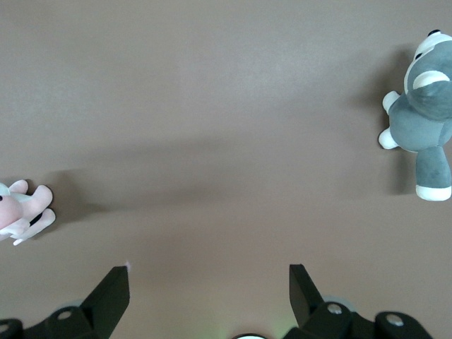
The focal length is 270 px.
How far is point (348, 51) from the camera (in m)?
0.51
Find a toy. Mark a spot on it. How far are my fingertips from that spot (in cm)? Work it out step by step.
Where the fingertips would meet: at (209, 270), depth ≈ 16.4 cm
Toy: at (21, 222), depth ≈ 49.9 cm
Ahead = object depth − fingertip depth = 49.9 − 16.4 = 33.5 cm
Right of the fingertips ≈ -37.0 cm
Down from the fingertips ≈ 3.7 cm
Straight-line distance = √(ahead² + right² + down²) = √(33.5² + (-37.0)² + 3.7²) = 50.0 cm
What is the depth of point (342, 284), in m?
0.63
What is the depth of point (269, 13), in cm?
50.2
